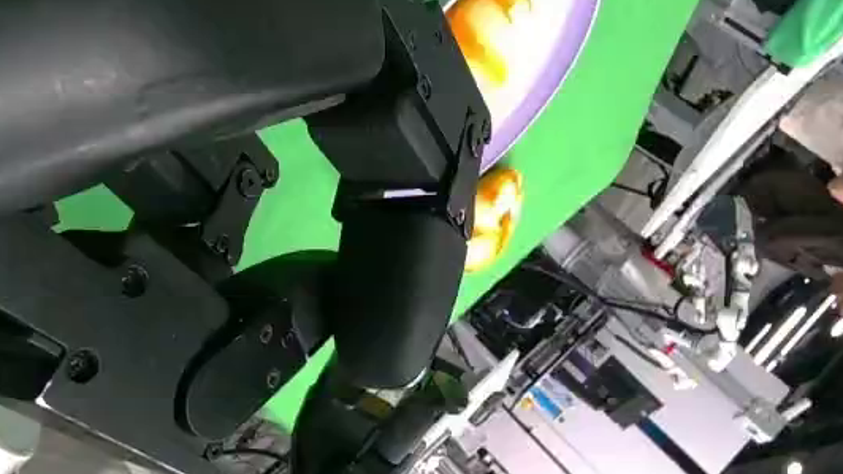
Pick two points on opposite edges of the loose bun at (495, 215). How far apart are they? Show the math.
True span: about 9.5 cm
Endpoints: (488, 267), (503, 166)
Span in pixels = sqrt((503 - 488)^2 + (267 - 166)^2) = 102 px
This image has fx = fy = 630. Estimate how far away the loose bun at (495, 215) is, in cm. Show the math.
Distance = focal length * true span / span in pixels = 630 * 9.5 / 102 = 58.7 cm
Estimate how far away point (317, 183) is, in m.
0.36
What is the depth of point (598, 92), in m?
0.63
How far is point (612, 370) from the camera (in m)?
4.43
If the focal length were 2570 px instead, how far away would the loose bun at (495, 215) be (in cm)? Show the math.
Distance = focal length * true span / span in pixels = 2570 * 9.5 / 102 = 239.4 cm
